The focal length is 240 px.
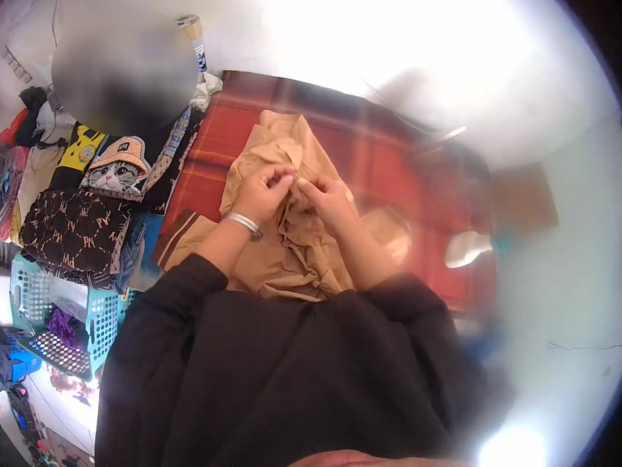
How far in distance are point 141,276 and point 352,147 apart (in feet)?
2.067

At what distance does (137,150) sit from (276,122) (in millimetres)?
360

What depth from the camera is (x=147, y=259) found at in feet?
1.468

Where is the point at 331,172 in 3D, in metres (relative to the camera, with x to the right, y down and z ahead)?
(0.051, -0.146, 0.566)

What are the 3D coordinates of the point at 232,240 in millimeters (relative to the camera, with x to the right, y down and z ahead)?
(-117, 10, 345)

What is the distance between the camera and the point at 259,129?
541 millimetres

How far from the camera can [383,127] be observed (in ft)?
2.289

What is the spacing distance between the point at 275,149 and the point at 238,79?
1.281 feet

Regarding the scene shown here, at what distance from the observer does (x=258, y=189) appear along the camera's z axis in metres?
0.356

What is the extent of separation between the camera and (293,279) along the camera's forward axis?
1.552ft

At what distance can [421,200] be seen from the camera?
63.5cm

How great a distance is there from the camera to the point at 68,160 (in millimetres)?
365

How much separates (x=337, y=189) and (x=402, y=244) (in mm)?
251

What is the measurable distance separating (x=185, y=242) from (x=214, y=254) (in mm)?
173

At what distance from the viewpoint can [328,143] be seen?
24.65 inches

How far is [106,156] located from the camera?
0.377 m

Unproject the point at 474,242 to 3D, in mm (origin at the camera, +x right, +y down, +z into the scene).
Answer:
(432, 17, 518)

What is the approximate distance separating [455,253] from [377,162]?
0.328 meters
